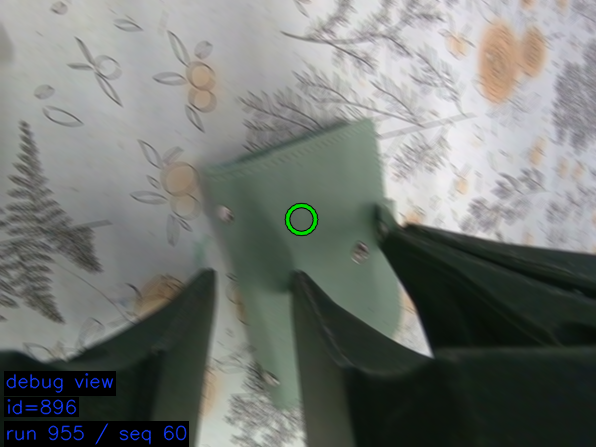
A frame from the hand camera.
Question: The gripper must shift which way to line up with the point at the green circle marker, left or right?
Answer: right

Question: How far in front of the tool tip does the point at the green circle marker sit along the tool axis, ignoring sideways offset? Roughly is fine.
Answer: 2 cm

